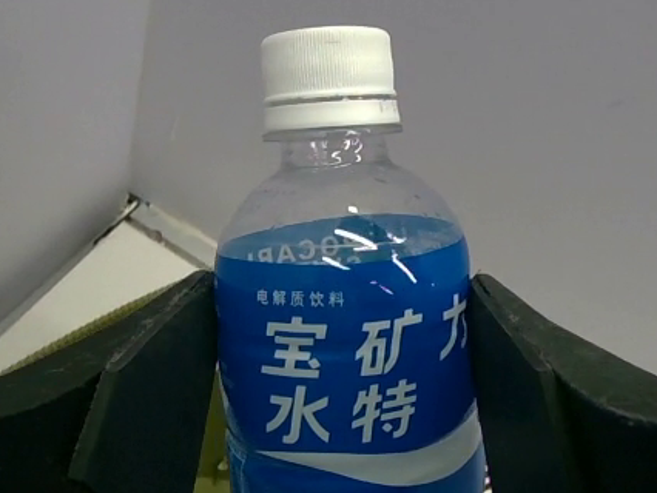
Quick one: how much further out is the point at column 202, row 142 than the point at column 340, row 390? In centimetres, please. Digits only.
44.9
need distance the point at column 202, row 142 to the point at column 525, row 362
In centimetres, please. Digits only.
50.7
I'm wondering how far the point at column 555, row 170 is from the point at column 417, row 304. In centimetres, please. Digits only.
34.8
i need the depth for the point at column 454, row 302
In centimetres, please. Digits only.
12.3
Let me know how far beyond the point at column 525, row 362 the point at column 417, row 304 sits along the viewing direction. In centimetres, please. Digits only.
2.3
